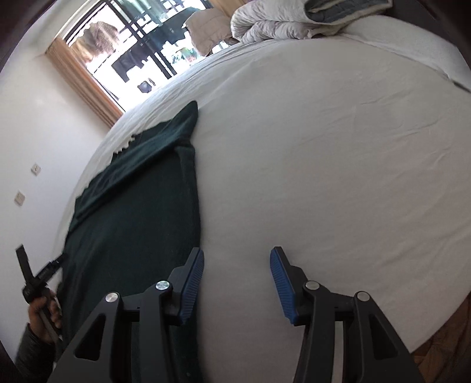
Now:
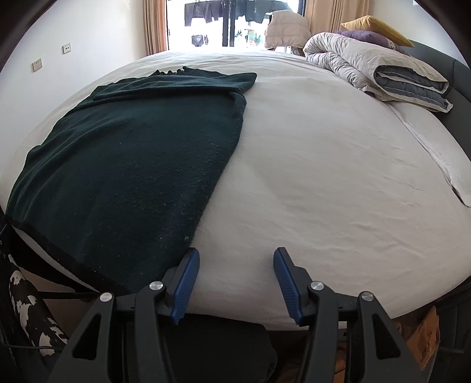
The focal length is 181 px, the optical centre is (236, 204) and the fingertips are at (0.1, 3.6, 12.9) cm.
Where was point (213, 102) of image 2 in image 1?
[165, 172]
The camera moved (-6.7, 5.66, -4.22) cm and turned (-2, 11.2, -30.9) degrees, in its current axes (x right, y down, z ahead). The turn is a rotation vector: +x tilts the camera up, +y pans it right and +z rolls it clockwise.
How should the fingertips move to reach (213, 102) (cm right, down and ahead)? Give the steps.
In image 1: (165, 172)
Lens distortion: significant, but it mostly cancels in the depth
Without the rotation = (165, 172) rotated by (2, -11.2, 30.9) degrees = (153, 117)
Shift in x = 153 - 213 = -60 px
Pixels from centre = 153 - 236 = -83 px
Depth = (focal length * move right - pixels from centre * move ahead) / shift = (181 * (-6.7) - (-83) * (-4.22)) / (-60) = (-1212.7 - 350.26) / (-60) = -1562.96 / (-60) = 26.0 cm
Right of the camera ~ -3.7 cm
Down from the camera ~ -16.7 cm
From the fingertips = (right, down, depth) - fingertips = (-3.7, -16.7, 26.0) - (0.1, 3.6, 12.9) = (-3.8, -20.3, 13.1) cm
Between the fingers? no
